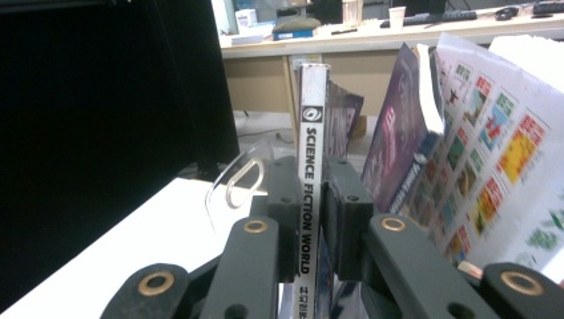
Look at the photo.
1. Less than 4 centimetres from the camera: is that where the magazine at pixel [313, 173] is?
no
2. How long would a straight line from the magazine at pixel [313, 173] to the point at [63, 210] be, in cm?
139.9 centimetres
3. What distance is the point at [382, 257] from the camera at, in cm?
6.3 centimetres
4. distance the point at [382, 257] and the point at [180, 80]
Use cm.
154.2 centimetres
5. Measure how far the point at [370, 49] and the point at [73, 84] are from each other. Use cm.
128.8 centimetres
